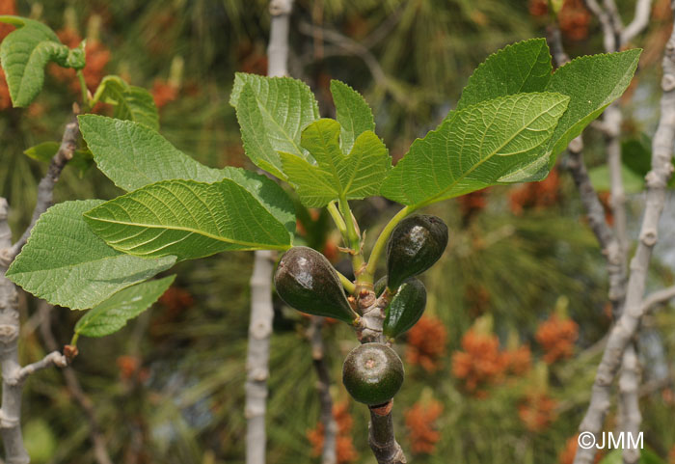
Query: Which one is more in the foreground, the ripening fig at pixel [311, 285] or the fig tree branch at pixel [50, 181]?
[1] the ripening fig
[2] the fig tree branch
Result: [1] the ripening fig
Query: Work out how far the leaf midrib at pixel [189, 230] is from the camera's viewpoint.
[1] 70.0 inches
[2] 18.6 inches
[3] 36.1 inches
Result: [2] 18.6 inches
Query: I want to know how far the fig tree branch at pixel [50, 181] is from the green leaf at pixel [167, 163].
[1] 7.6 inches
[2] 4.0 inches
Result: [2] 4.0 inches
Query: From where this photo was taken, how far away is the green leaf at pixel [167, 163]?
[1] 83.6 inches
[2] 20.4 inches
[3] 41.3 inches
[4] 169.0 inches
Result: [2] 20.4 inches
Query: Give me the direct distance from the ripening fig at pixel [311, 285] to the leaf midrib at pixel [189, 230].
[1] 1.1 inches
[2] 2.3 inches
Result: [2] 2.3 inches
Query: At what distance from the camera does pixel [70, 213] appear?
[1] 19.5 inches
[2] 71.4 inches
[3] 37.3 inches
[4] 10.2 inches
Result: [1] 19.5 inches
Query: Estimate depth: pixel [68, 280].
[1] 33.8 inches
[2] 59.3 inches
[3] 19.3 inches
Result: [3] 19.3 inches
